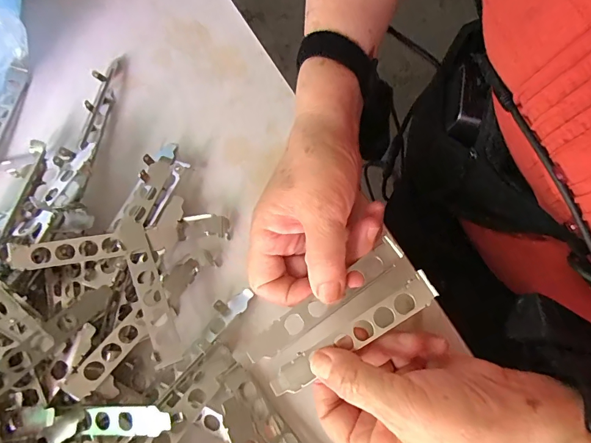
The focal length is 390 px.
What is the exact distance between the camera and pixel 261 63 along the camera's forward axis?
0.378 meters

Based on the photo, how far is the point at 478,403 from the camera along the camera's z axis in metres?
0.193

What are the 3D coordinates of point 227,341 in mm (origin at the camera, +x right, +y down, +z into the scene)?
(-52, 93, 310)

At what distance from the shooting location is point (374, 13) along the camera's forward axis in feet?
0.954

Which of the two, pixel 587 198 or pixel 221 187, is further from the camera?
pixel 221 187

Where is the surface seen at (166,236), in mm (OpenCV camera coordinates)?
(-104, 12, 331)

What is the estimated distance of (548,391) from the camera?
0.677 feet

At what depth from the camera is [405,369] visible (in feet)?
0.830

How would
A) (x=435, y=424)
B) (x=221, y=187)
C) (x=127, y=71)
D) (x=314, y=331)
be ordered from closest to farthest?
(x=435, y=424) → (x=314, y=331) → (x=221, y=187) → (x=127, y=71)

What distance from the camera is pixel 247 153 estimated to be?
0.356 m

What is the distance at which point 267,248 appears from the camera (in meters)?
0.267

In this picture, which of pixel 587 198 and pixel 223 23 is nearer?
pixel 587 198

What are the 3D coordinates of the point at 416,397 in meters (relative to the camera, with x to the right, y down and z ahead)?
(0.062, 0.090, 0.196)

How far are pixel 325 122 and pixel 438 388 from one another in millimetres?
176

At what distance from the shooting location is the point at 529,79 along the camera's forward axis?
0.209 metres

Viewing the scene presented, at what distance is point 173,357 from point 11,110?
29.9cm

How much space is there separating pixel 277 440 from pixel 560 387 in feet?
0.603

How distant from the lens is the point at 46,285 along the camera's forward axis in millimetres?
333

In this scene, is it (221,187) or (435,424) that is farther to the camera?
(221,187)

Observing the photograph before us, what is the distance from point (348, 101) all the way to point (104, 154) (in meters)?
0.235

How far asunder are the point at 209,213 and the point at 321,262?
0.133 meters

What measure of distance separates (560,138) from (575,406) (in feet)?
0.472

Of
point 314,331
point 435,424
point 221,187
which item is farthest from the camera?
point 221,187
